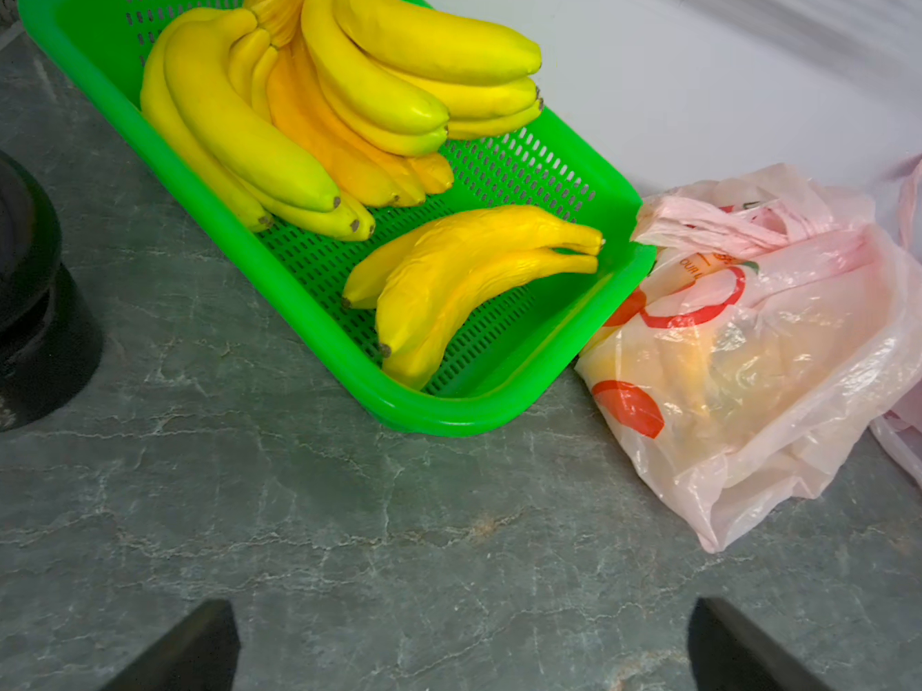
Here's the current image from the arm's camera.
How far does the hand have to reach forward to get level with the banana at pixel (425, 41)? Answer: around 291 mm
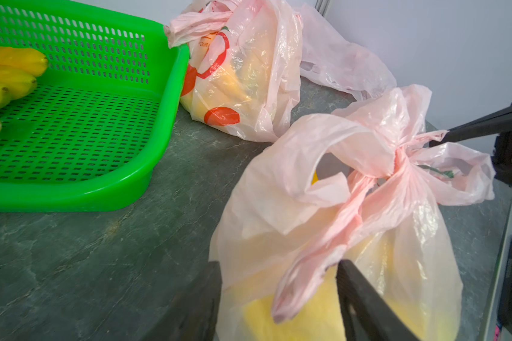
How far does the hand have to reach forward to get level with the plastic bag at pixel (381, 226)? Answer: around 28 mm
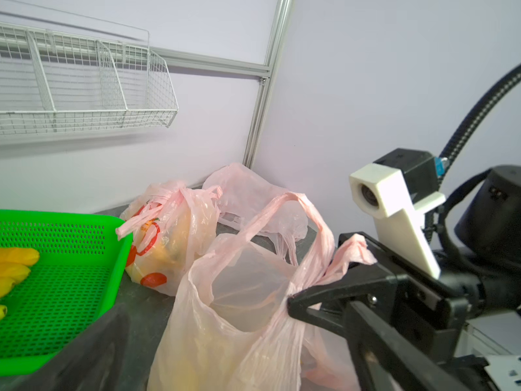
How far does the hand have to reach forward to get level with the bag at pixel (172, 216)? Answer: around 332 mm
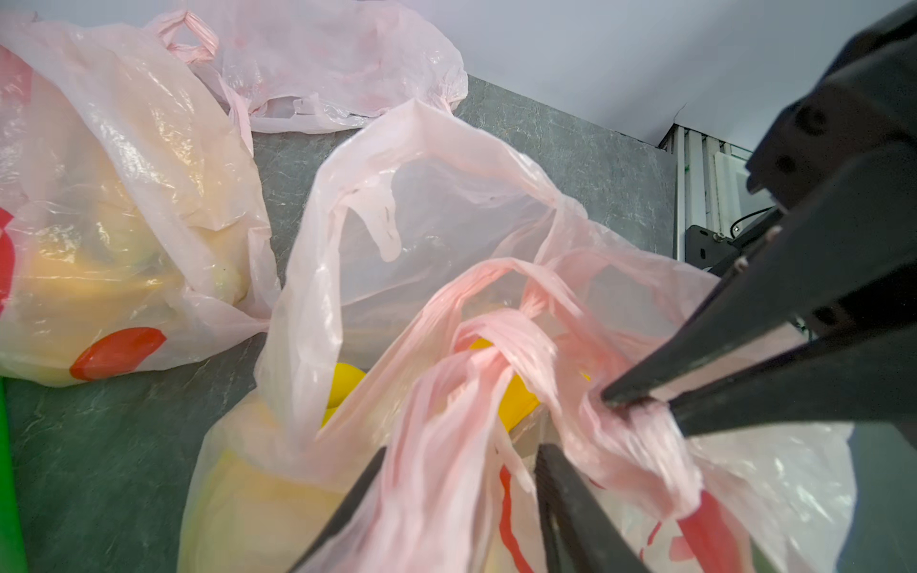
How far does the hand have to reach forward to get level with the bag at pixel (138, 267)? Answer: around 124 mm
